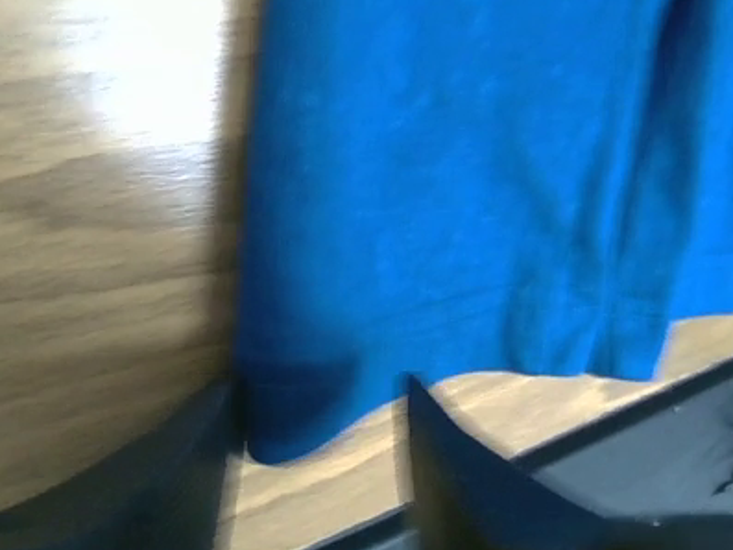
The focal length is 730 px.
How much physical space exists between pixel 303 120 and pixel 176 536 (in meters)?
0.073

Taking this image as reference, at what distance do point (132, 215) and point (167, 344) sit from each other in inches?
1.12

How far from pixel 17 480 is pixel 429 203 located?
99mm

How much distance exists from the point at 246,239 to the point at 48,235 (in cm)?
3.6

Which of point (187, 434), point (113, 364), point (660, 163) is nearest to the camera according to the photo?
point (187, 434)

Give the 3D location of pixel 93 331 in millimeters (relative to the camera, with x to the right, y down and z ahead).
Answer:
(-48, 10, 125)

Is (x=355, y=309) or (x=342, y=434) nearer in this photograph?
(x=355, y=309)

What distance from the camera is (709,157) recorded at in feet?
0.697

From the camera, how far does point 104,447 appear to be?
13.8 centimetres

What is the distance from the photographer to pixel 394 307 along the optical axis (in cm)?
16.6

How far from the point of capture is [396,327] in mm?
170

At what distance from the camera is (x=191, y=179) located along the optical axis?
0.406 feet

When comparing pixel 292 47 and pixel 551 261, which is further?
pixel 551 261

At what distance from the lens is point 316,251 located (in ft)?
0.466

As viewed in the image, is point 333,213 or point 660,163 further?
point 660,163

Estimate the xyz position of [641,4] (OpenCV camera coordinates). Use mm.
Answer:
(65, -64, 174)

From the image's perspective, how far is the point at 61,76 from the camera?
10.3cm

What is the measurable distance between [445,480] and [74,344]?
7.1cm

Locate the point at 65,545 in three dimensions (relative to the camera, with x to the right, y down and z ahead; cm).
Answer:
(-2.6, 2.3, 6.1)

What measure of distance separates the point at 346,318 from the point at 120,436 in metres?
0.052

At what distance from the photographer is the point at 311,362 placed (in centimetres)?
15.3

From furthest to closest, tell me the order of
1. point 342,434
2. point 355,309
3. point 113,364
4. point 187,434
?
point 342,434, point 355,309, point 113,364, point 187,434

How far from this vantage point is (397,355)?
0.573 feet
